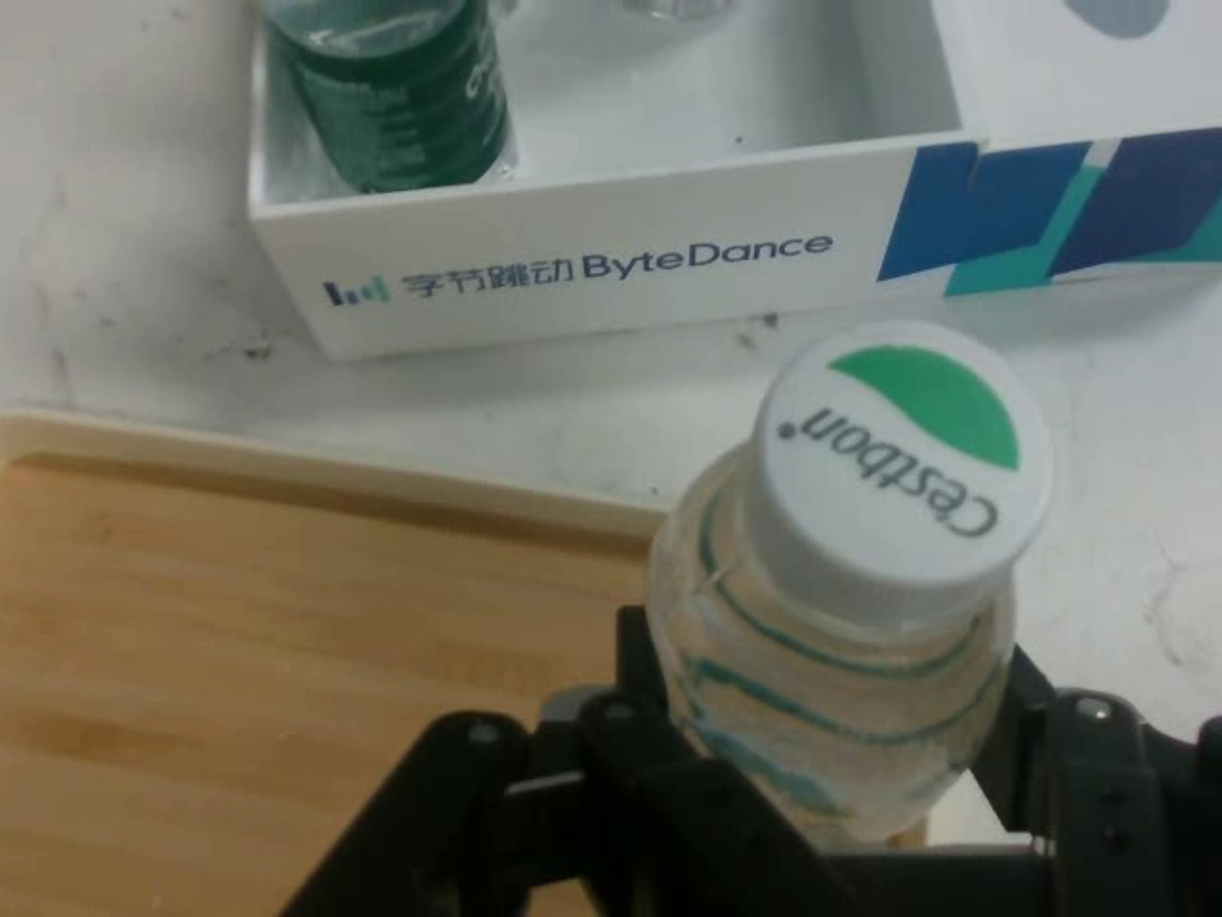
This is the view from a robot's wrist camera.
**Question:** Which one's further back, the white-and-green cap or the box?
**Answer:** The box, I'd say.

**Question:** Tell me how wide the white-and-green cap is.
**Answer:** Just about 0.031 m.

**Question:** Could you tell me how far apart the bottle at (396, 77) and the tray at (239, 621) really are?
**Answer:** Roughly 0.161 m.

**Question:** Judging from the image, how far is the white-and-green cap at (898, 469) from the box at (787, 153)?
**Answer:** Roughly 0.204 m in a straight line.

